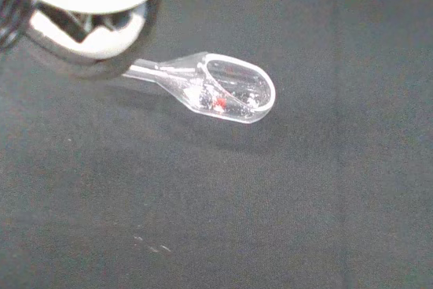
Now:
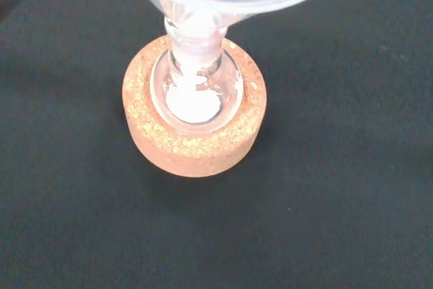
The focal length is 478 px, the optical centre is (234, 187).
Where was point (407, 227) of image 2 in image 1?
out of view
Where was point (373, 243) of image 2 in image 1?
out of view
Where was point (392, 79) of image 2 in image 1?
[148, 280]
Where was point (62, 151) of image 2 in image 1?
out of view
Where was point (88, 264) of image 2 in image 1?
out of view
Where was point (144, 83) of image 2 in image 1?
out of view
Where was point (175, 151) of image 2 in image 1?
out of view
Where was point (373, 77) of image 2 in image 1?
[122, 283]
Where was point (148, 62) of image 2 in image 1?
out of view
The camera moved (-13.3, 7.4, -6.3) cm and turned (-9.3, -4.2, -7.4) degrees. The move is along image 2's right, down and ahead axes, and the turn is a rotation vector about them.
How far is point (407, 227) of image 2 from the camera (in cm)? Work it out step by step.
Same point in image 1: out of view, so can't triangulate
Depth ≈ 28.4 cm
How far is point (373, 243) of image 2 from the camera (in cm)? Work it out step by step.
Same point in image 1: out of view, so can't triangulate
Depth ≈ 27.8 cm
